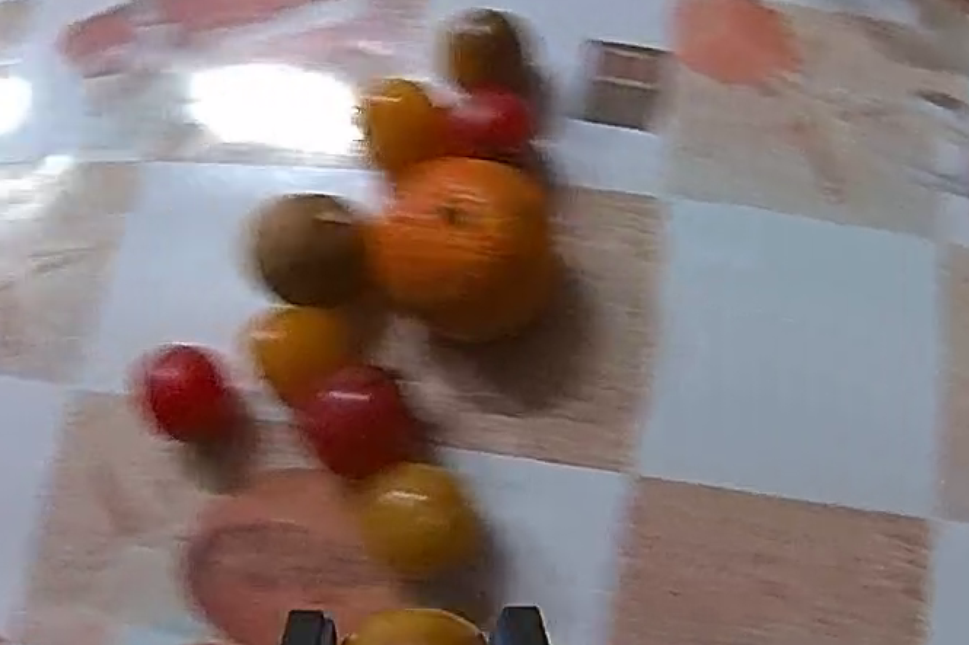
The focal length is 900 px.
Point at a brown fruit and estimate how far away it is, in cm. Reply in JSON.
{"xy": [302, 238], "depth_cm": 18.2}
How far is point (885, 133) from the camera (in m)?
0.183
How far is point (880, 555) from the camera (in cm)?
16.0
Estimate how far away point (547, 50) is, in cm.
20.7
